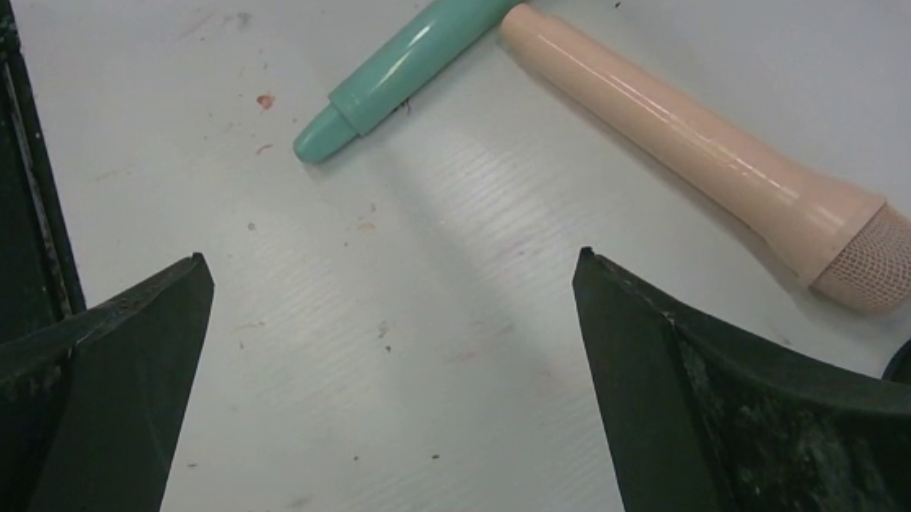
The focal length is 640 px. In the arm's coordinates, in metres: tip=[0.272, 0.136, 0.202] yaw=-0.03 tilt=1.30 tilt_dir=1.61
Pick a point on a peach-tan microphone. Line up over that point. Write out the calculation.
Peach-tan microphone: at (854, 250)
Where the gripper would land: (496, 377)
Gap right in the picture ≈ 0.154 m
Gap up in the picture ≈ 0.038 m
Picture right, in the arm's axes = (cos(yaw), sin(yaw)) = (cos(-0.03), sin(-0.03)) = (1.000, -0.030)
Picture up, in the arm's axes = (-sin(yaw), cos(yaw)) = (0.030, 1.000)
Move = gap right × picture right + gap up × picture up = 0.154 × (1.000, -0.030) + 0.038 × (0.030, 1.000) = (0.155, 0.033) m
Target = tip + move = (0.272, 0.136) + (0.155, 0.033) = (0.427, 0.169) m
Distance to move = √(0.155² + 0.033²) = 0.158 m
Lined up before the move (within 0.02 m)? 0.158 ≥ 0.02, so no
